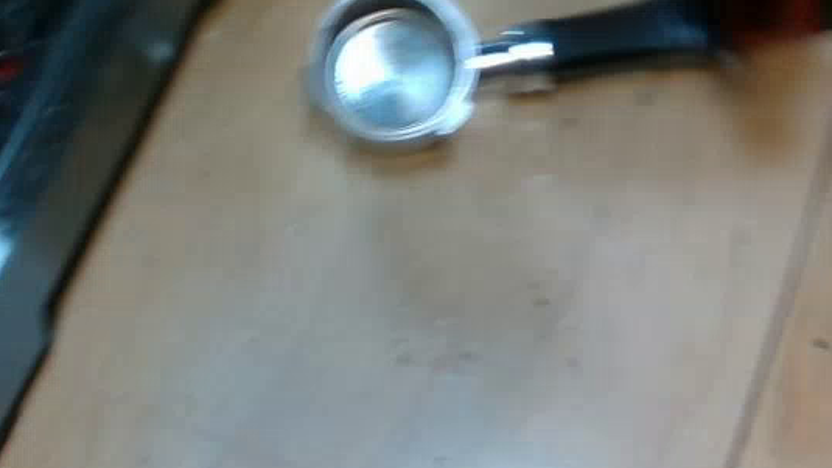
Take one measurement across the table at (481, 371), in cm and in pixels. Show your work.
Actual size ≈ 24.9 cm
Edge pixels: (88, 260), (728, 442)
Size in pixels = √((728 − 88)² + (442 − 260)²) = 665 px
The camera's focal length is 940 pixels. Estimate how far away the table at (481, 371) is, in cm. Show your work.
Distance = focal length × actual size ÷ size in pixels = 940 × 24.9 ÷ 665 = 35.2 cm
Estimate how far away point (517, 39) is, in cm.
37.7
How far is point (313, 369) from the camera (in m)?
0.354
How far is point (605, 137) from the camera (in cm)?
37.3
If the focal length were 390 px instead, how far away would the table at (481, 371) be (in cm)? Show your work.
Distance = focal length × actual size ÷ size in pixels = 390 × 24.9 ÷ 665 = 14.6 cm
